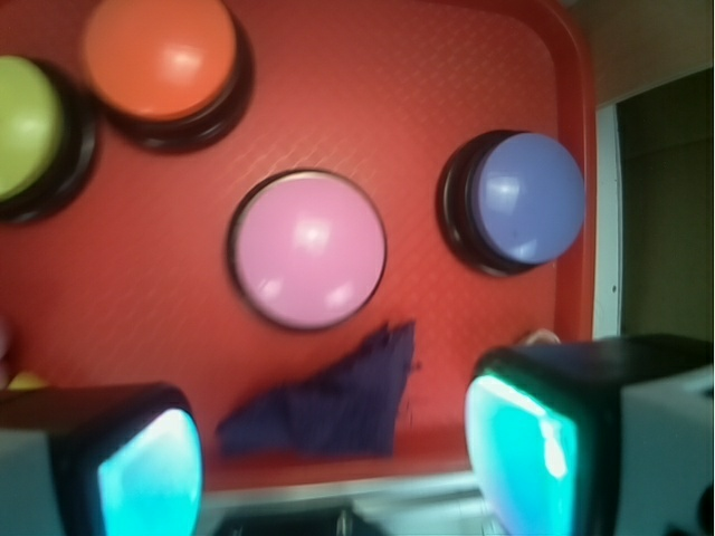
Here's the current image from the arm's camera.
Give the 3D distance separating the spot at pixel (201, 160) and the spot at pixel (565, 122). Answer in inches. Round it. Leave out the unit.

9

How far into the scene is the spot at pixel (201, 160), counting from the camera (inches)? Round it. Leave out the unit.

8

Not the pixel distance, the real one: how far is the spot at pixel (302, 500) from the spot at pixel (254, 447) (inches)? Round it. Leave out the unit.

2

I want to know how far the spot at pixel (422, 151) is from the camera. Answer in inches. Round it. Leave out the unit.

9

